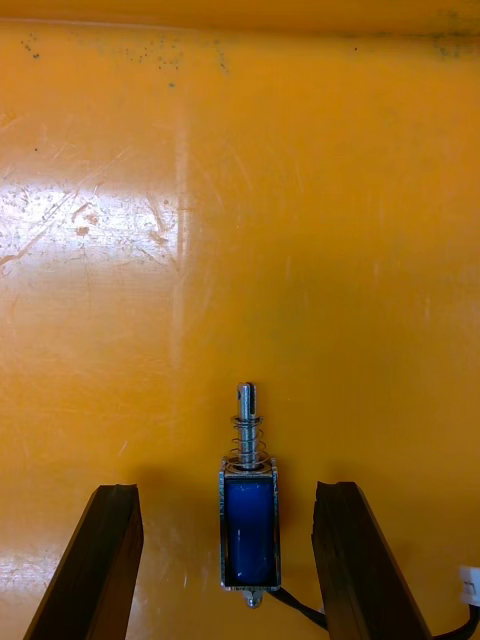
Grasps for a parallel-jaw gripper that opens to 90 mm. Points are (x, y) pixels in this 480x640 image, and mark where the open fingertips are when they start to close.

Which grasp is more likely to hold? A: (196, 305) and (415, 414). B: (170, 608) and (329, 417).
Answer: B

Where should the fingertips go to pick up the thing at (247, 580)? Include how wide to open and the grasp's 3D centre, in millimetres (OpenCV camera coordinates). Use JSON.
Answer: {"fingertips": [[178, 491], [313, 487]], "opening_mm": 38, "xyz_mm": [4, 51, 111]}

